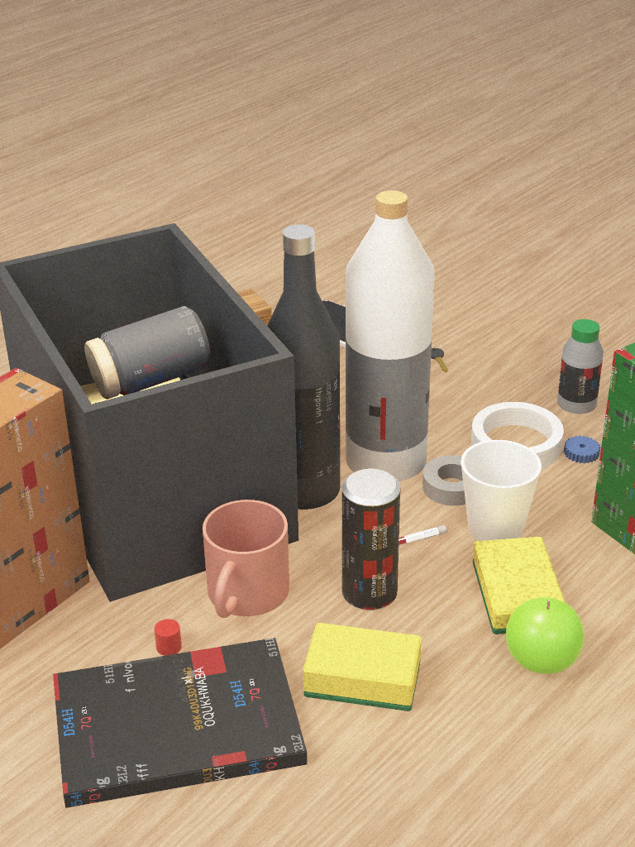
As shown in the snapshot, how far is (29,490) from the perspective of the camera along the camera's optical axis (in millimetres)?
1204

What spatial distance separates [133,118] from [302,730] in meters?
1.371

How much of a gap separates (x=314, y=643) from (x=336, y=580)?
12.7 cm

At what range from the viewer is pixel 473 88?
7.712ft

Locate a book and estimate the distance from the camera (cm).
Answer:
(175, 722), 115.3 cm

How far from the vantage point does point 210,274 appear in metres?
1.371

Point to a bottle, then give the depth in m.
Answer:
(311, 370), 1.314 m

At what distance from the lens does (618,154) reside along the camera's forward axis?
2123mm

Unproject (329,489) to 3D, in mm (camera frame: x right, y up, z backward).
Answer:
(12, -68, -1410)

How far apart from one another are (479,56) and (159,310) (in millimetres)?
1211

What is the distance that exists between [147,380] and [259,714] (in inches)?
14.14

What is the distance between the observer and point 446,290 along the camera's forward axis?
70.08 inches

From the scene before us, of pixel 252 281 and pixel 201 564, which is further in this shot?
pixel 252 281

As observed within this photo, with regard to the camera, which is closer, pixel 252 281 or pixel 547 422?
pixel 547 422

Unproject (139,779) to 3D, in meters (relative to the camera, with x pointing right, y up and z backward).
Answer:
(-0.144, -0.289, -1.103)

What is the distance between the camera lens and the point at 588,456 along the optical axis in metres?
1.465

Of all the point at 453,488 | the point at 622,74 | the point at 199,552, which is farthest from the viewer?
the point at 622,74

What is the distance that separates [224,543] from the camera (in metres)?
1.318

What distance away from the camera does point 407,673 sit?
1172mm
